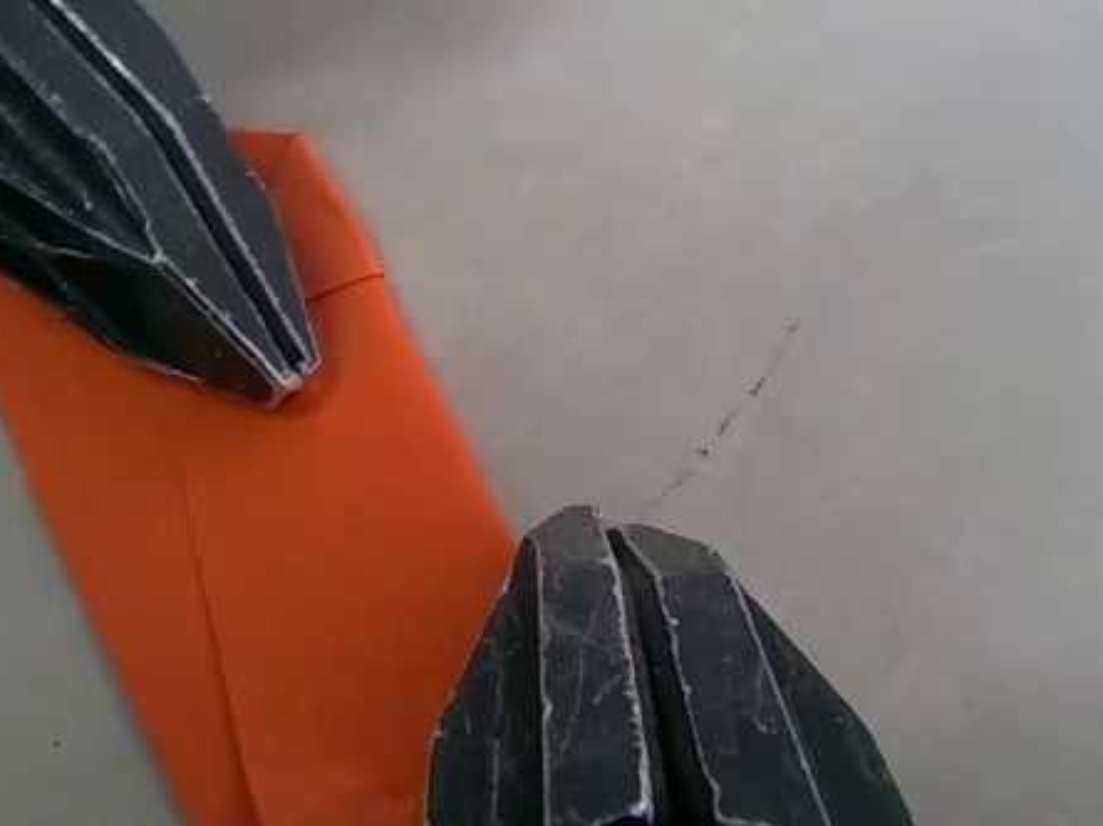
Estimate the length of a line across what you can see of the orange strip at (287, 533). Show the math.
Physical span ≈ 4.3 cm
Edges: (93, 624), (466, 450)
Span in the image = √((466 - 93)² + (624 - 450)²) = 412 px
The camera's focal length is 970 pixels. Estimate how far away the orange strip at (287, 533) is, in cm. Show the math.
Distance = focal length · physical span / span in the image = 970 · 4.3 / 412 = 10.1 cm
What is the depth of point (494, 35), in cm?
13.5
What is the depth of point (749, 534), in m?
0.109
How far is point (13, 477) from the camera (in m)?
0.106
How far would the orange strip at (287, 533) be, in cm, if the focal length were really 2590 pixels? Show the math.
Distance = focal length · physical span / span in the image = 2590 · 4.3 / 412 = 27.0 cm
